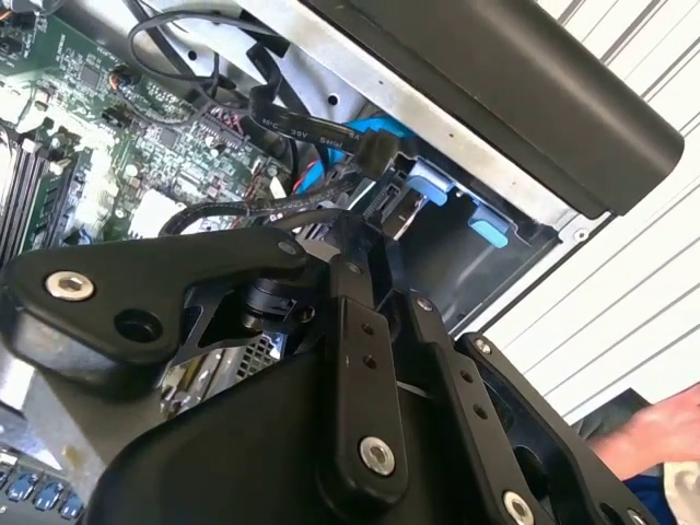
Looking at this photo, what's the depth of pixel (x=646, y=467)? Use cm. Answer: 56.8 cm
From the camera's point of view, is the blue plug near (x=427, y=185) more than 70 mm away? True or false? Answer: true
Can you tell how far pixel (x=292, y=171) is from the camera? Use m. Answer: 0.306 m
